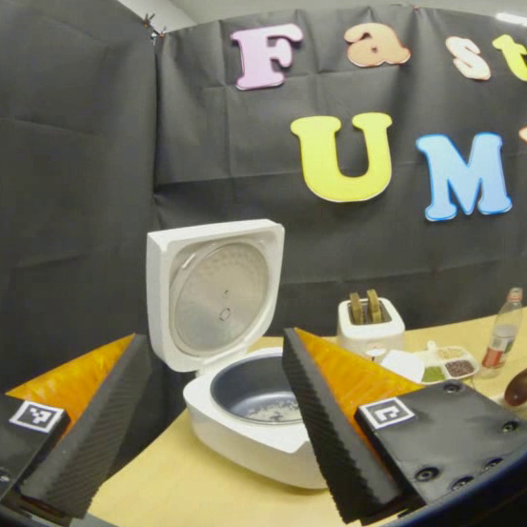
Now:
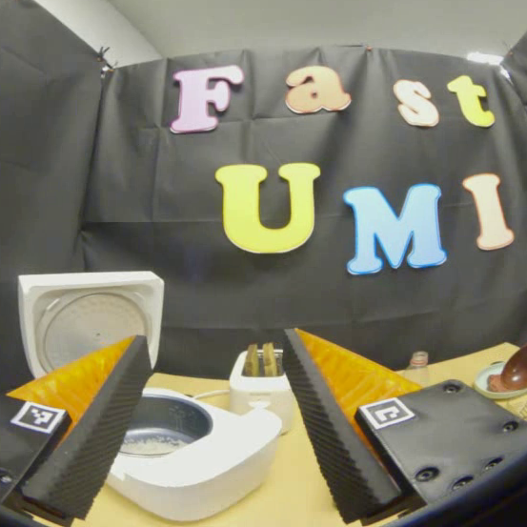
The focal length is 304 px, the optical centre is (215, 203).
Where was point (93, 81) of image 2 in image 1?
[145, 47]
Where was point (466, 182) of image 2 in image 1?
[522, 133]
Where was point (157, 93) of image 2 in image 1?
[216, 54]
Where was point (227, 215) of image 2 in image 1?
[306, 166]
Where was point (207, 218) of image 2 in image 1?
[286, 170]
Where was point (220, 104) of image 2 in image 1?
[284, 60]
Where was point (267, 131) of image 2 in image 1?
[334, 84]
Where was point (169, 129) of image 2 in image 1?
[235, 86]
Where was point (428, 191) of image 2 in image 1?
[490, 139]
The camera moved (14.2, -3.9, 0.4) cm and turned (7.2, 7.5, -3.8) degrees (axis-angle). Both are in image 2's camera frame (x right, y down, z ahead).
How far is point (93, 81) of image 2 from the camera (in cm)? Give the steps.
In image 1: (145, 47)
Lens distortion: too large to triangulate
Estimated depth ~ 127.0 cm
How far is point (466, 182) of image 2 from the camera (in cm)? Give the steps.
In image 1: (522, 133)
Lens distortion: too large to triangulate
Estimated depth ~ 82.1 cm
